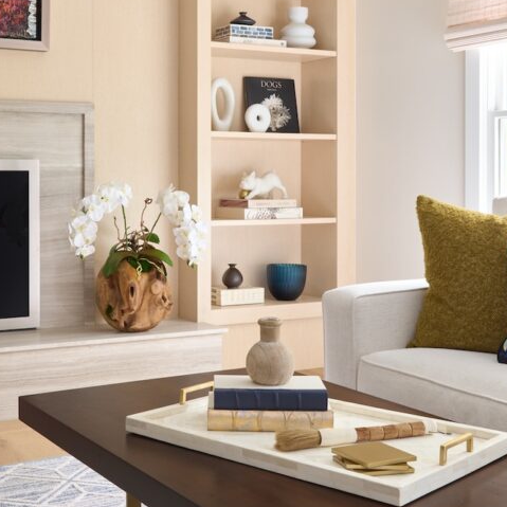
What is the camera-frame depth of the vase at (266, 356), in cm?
179.9
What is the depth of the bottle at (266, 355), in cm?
179.9
